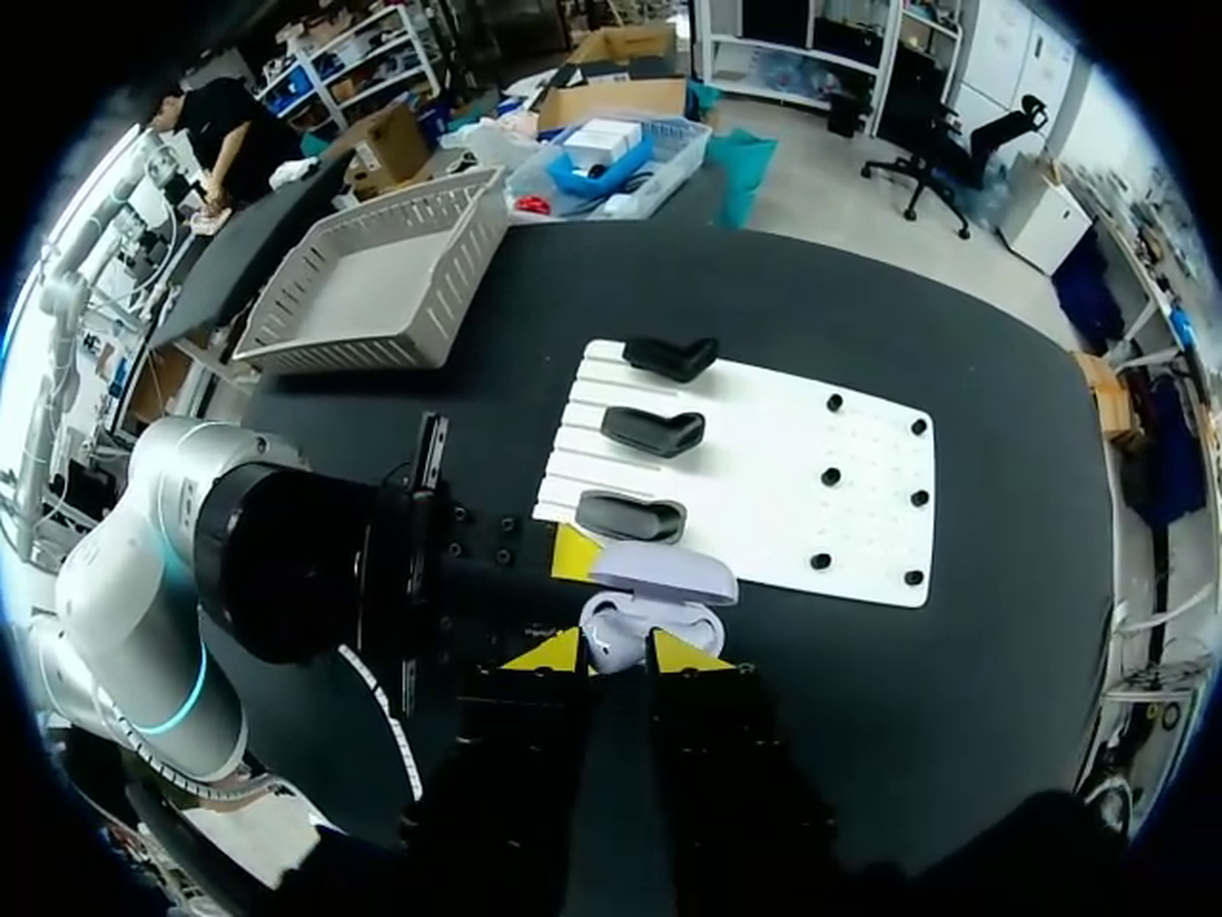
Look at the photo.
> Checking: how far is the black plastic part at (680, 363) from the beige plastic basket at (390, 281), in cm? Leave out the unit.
38.8
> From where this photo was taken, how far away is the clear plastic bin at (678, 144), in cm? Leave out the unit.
53.0
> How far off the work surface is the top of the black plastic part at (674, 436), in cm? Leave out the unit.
4.4
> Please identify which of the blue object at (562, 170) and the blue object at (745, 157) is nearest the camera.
blue object at (562, 170)
